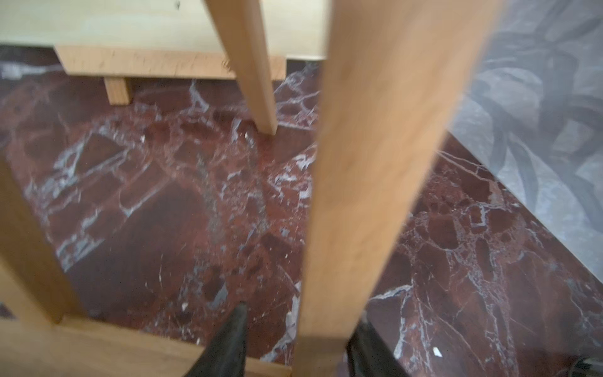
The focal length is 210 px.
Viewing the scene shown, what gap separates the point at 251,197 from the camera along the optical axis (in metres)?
0.20

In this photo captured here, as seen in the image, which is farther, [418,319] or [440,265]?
[440,265]

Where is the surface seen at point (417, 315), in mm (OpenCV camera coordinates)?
(104, 99, 178)

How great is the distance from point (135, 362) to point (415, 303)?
0.20 m

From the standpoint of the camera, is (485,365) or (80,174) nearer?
(485,365)

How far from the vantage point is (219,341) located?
2.79 inches

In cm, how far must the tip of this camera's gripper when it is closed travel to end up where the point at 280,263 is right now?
8.8

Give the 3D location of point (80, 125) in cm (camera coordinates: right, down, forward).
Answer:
(-21.6, -6.1, 21.3)

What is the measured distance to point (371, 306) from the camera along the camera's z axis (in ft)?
0.58

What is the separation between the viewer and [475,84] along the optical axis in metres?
0.31

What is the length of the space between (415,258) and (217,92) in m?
0.28

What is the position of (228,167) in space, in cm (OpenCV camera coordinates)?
(-6.7, -2.1, 21.5)

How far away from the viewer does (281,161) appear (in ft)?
0.74

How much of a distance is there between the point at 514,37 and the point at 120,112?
1.526 feet

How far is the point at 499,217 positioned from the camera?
0.23 metres

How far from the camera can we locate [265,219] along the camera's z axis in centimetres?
19.7

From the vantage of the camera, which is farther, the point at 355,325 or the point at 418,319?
the point at 418,319

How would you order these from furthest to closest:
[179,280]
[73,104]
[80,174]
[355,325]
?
[73,104] > [80,174] > [179,280] > [355,325]

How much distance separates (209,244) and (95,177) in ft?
0.40

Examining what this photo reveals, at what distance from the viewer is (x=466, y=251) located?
0.21 metres

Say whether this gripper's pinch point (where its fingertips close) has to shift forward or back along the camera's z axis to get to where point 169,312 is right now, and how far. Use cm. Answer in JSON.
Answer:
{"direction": "forward", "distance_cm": 6.1}

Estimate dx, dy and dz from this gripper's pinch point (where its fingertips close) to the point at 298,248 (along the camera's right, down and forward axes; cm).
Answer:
(0.3, -0.2, 9.4)

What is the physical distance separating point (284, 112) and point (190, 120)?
10.7 centimetres

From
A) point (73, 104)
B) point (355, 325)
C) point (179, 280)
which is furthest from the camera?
point (73, 104)

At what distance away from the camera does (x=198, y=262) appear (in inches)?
6.81

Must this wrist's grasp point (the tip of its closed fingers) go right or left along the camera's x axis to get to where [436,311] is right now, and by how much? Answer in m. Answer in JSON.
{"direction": "right", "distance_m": 0.121}

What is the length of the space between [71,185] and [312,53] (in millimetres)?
254
